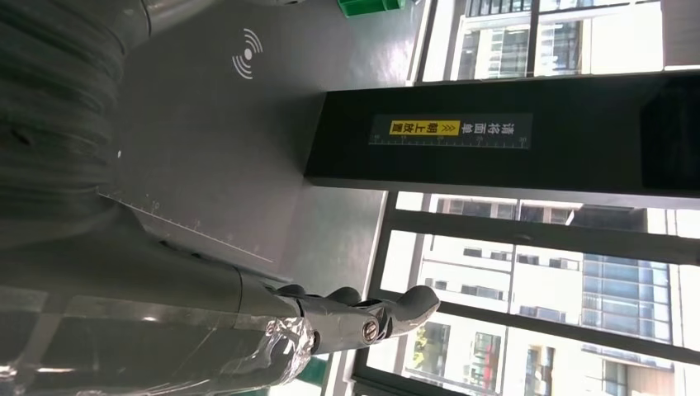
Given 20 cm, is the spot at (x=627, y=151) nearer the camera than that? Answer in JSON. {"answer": false}
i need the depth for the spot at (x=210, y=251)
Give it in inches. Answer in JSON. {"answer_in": 14.5}
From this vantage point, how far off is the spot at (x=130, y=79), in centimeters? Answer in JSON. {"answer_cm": 27.8}
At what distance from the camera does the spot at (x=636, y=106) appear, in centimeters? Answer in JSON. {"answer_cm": 38.4}
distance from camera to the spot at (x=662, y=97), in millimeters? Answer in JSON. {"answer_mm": 376}
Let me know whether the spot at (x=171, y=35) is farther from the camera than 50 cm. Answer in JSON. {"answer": false}
